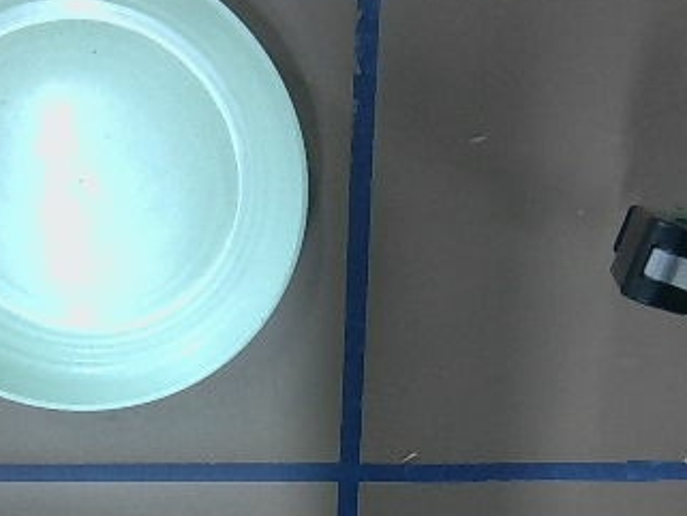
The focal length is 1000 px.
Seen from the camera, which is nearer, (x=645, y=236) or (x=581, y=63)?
(x=645, y=236)

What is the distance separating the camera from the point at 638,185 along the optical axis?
456 mm

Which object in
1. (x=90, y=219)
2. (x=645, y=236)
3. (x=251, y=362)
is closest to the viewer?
(x=645, y=236)

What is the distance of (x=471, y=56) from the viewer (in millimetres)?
435

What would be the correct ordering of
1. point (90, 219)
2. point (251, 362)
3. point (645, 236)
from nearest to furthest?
point (645, 236), point (90, 219), point (251, 362)

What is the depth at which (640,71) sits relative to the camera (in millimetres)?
443

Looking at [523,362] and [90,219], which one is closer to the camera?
[90,219]

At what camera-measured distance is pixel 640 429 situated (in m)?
0.492

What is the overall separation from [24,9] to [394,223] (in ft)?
0.593

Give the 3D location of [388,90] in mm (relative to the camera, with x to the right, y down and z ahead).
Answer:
(19, -72, 437)

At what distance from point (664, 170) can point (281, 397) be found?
20.3 centimetres

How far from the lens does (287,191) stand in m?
0.427

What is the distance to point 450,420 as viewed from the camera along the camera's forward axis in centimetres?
48.3

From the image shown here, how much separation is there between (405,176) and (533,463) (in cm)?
15.9

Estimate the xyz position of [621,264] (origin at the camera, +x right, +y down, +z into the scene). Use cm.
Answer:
(9.4, 0.2, 34.3)

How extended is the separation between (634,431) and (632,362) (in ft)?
0.121

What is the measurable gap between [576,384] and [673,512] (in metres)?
0.090

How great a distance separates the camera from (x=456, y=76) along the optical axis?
0.437 metres

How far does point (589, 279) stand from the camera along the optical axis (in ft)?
1.533

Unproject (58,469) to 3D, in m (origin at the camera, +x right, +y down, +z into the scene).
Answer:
(-0.138, 0.103, 0.476)

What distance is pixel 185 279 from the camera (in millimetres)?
446

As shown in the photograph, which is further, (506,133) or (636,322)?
(636,322)

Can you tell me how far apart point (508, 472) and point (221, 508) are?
14.3cm
